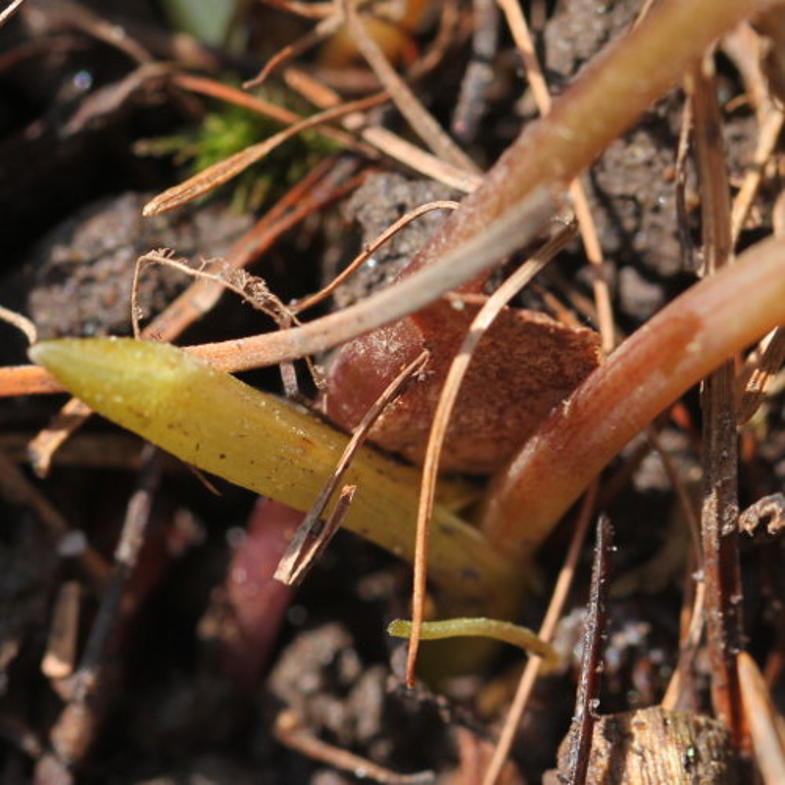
In reality, the brown dry leaf at [485, 391] is 0.8 cm wide.
The overall length of the tiny green sprout at [237, 138] works out to 1.1 cm.
As the crow flies, the tiny green sprout at [237, 138] to the pointed green sprout tip at [270, 451] is 2.6 cm.
Measured end to end, the pointed green sprout tip at [270, 451] is approximately 2.4 cm.
The pointed green sprout tip at [270, 451] has a width of 0.4 cm.
